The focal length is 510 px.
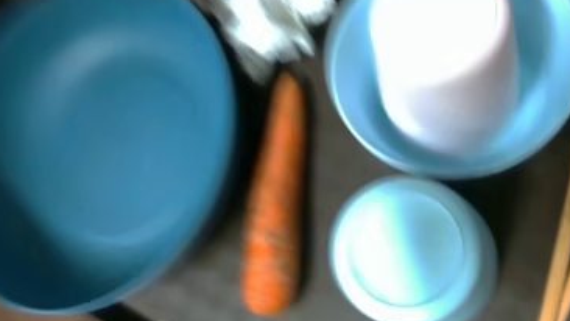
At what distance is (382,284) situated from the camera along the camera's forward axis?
0.19 meters

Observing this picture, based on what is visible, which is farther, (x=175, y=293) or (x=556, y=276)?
(x=175, y=293)

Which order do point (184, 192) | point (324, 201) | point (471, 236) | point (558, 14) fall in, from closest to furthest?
point (471, 236)
point (558, 14)
point (324, 201)
point (184, 192)

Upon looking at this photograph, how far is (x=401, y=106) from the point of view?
0.760 feet

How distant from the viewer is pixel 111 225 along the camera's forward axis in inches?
13.22

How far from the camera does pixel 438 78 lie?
0.669ft

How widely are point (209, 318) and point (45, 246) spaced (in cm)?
12.3

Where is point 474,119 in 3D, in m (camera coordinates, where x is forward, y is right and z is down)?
(0.223, 0.086, -0.019)

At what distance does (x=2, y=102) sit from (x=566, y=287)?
0.36 m

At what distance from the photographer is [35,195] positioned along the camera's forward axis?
35.6cm

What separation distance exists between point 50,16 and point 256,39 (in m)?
0.14

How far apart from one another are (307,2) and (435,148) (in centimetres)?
11.6

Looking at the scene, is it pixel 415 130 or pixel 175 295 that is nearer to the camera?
pixel 415 130

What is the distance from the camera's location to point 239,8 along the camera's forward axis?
0.31 m

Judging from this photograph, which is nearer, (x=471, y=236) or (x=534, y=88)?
(x=471, y=236)

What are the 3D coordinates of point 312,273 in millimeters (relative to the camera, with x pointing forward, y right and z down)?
(283, 16, 64)

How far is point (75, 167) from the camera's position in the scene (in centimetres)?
35.6

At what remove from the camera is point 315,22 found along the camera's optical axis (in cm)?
30.9

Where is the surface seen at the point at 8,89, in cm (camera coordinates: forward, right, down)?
(35.2, -18.0, -4.6)

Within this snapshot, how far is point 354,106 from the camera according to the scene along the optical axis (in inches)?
9.95

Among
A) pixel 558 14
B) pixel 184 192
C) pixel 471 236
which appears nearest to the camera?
pixel 471 236

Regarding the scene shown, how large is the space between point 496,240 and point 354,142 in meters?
0.10

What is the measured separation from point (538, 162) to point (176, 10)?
0.22 m
